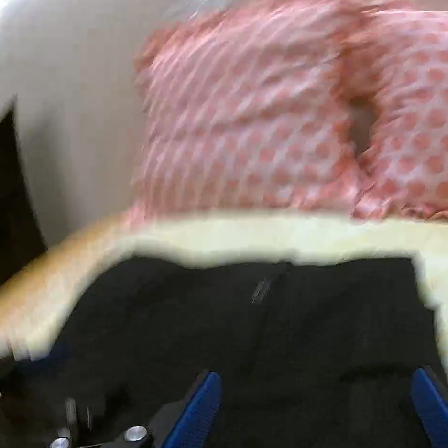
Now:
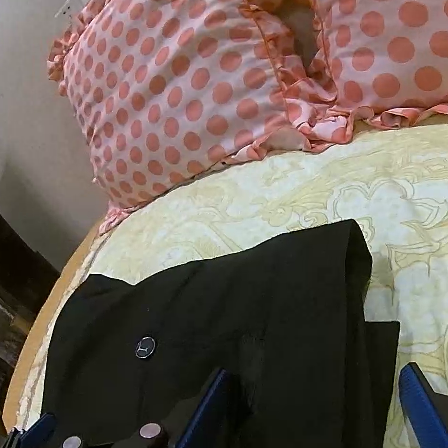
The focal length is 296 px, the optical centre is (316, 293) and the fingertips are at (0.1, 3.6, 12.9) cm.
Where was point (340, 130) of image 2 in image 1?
[376, 211]
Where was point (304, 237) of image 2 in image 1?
[374, 263]
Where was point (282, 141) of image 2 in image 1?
[330, 206]
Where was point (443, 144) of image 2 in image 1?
[446, 237]
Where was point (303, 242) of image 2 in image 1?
[372, 266]
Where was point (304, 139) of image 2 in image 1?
[348, 210]
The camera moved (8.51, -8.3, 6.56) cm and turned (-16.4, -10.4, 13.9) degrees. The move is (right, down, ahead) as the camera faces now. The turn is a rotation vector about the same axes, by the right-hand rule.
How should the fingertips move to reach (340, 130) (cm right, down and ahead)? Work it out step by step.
Same point in image 1: (376, 211)
Lens distortion: large, but it has little effect on this depth
Corrected for the turn = (376, 211) rotated by (16.4, 10.4, -13.9) degrees = (410, 79)
Parallax in x = 410 - 340 = 70 px
Pixels from centre = 410 - 316 = 94 px
Depth = (focal length * move right - pixels from centre * move ahead) / parallax = (296 * 8.51 - 94 * 6.56) / 70 = (2518.96 - 616.64) / 70 = 1902.32 / 70 = 27.2 cm
Right of the camera ~ 2.4 cm
Down from the camera ~ -16.9 cm
Offset = (right, down, depth) - fingertips = (2.4, -16.9, 27.2) - (0.1, 3.6, 12.9) = (2.3, -20.5, 14.3) cm
Between the fingers? no
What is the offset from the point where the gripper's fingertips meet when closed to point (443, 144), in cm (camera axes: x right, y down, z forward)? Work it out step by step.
Same point in image 1: (446, 237)
Lens distortion: large, but it has little effect on this depth
Corrected for the turn = (446, 237) rotated by (16.4, 10.4, -13.9) degrees = (505, 83)
Parallax in x = 505 - 443 = 62 px
Pixels from centre = 505 - 316 = 189 px
Depth = (focal length * move right - pixels from centre * move ahead) / parallax = (296 * 8.51 - 189 * 6.56) / 62 = (2518.96 - 1239.84) / 62 = 1279.12 / 62 = 20.6 cm
Right of the camera ~ 10.5 cm
Down from the camera ~ -12.3 cm
Offset = (right, down, depth) - fingertips = (10.5, -12.3, 20.6) - (0.1, 3.6, 12.9) = (10.4, -15.9, 7.7) cm
Between the fingers? no
